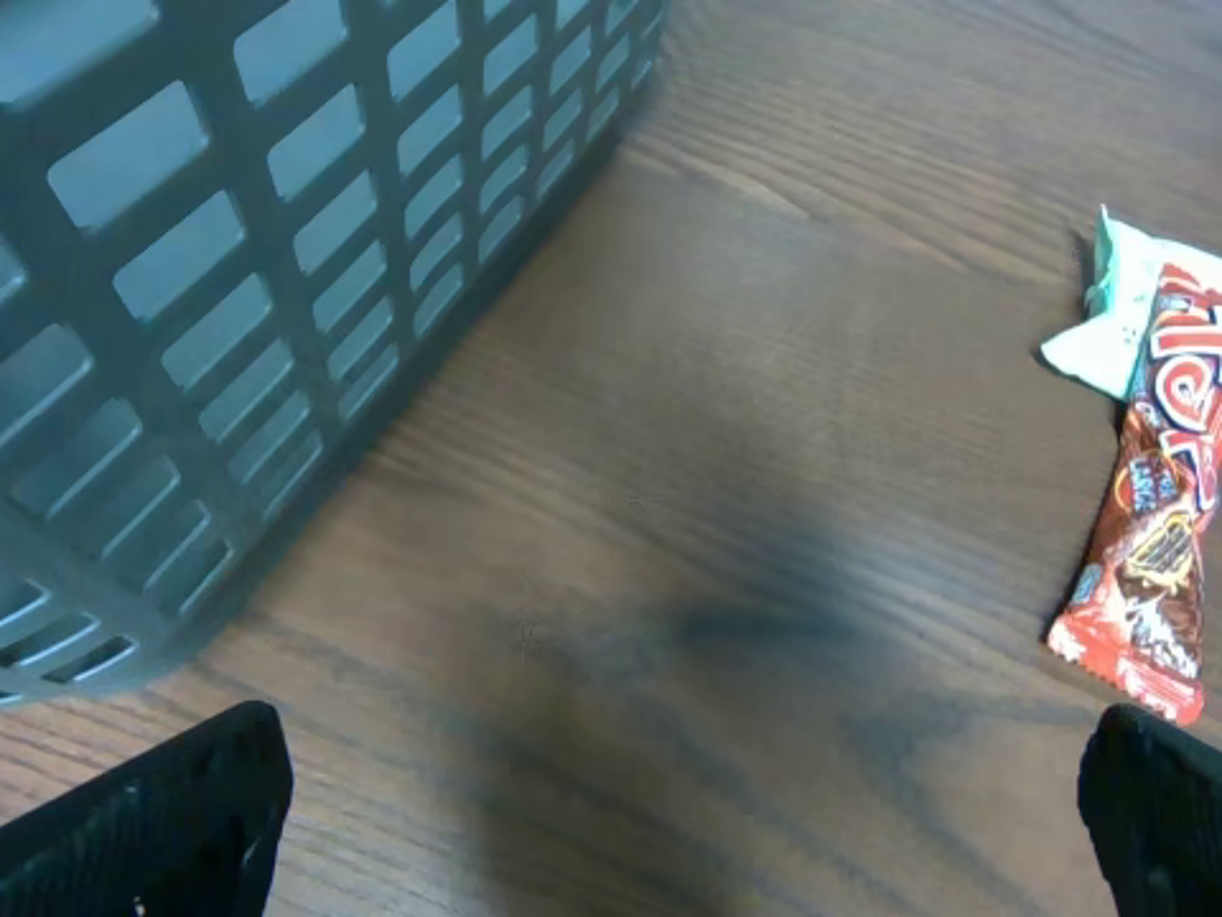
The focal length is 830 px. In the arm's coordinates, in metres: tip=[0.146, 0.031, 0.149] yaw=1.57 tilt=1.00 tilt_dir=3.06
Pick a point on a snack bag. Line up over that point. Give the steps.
Snack bag: at (1126, 632)
Going straight down, the gripper lands at: (601, 869)
Error right in the picture ~ 0.168 m
Error up in the picture ~ 0.072 m
Picture right, in the arm's axes = (cos(yaw), sin(yaw)) = (cos(1.57), sin(1.57)) = (0.001, 1.000)
Picture up, in the arm's axes = (-sin(yaw), cos(yaw)) = (-1.000, 0.001)
Move = error right * picture right + error up * picture up = 0.168 * (0.001, 1.000) + 0.072 * (-1.000, 0.001) = (-0.072, 0.168) m
Goal = tip + move = (0.146, 0.031) + (-0.072, 0.168) = (0.074, 0.199) m
Length of the move = sqrt((-0.072)**2 + 0.168**2) = 0.183 m
Lined up before moving (within 0.02 m)? 0.183 >= 0.02, so no
